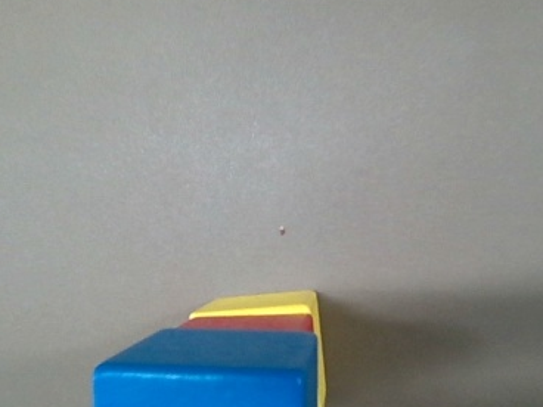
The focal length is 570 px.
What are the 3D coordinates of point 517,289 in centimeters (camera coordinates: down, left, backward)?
(3.9, -11.1, -25.8)

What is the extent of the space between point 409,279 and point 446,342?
0.034m

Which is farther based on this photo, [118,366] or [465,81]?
[465,81]

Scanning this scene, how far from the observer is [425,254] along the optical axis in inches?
10.38

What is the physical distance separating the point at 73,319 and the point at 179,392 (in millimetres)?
187

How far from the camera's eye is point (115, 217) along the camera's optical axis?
0.933 feet

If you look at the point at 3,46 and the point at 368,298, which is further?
the point at 3,46

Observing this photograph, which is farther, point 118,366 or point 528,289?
point 528,289

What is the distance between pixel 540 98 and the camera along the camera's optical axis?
259mm

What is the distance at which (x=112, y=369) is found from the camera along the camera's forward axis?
122 mm

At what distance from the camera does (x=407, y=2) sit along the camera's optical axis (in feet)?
0.878

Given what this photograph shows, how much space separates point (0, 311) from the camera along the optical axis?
292 millimetres

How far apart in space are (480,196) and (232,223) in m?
0.115

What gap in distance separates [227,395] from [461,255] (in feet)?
0.571

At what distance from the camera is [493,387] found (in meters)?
0.258

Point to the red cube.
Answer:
[247,320]

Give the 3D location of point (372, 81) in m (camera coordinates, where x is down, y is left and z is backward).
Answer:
(-0.056, -0.047, -0.269)

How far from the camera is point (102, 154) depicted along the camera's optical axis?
0.286 meters
